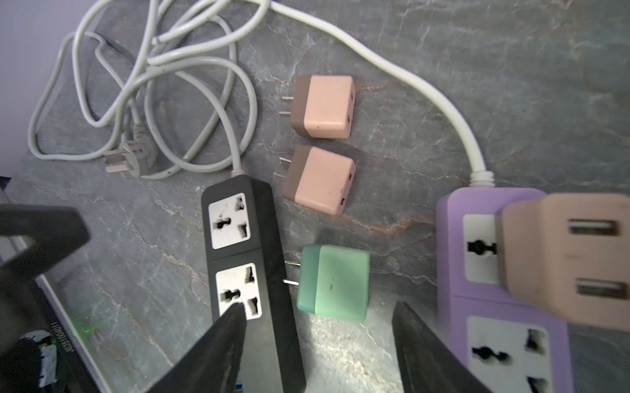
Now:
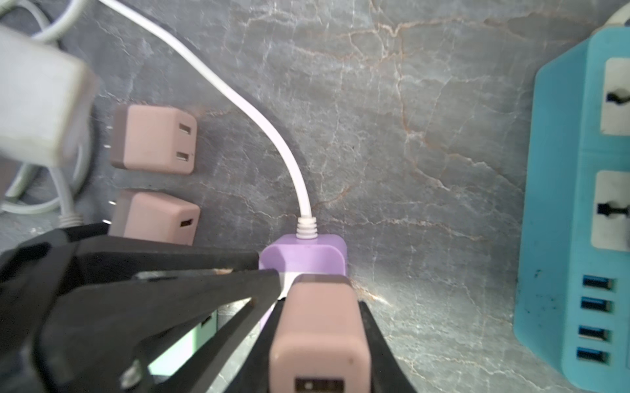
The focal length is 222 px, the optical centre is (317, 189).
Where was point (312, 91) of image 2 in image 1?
[474, 63]
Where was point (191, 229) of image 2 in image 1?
[349, 185]
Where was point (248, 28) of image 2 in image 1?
[406, 17]
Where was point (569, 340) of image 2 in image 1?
out of view
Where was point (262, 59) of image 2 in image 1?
[420, 40]
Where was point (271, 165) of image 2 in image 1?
[430, 130]
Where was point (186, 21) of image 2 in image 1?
[346, 17]
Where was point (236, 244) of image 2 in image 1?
[391, 203]
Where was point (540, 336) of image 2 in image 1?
out of view
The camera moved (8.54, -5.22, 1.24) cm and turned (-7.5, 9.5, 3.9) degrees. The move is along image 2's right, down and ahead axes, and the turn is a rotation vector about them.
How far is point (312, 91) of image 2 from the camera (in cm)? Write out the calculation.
Same point in image 1: (474, 63)
Lens distortion: small, but non-square pixels can throw off triangulation
Estimated depth ≈ 15.6 cm
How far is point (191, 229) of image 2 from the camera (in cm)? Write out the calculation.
Same point in image 1: (349, 185)
Lens distortion: small
Without the rotation = (349, 185) rotated by (7.5, -9.5, -3.9) degrees = (311, 155)
Disparity in x = 311 − 191 = 120 px
Pixels from centre = 311 − 317 = -6 px
Depth = (focal length × move right − pixels from centre × move ahead) / disparity = (222 × 8.54 − (-6) × 1.24) / 120 = (1895.88 − (-7.44)) / 120 = 1903.32 / 120 = 15.9 cm
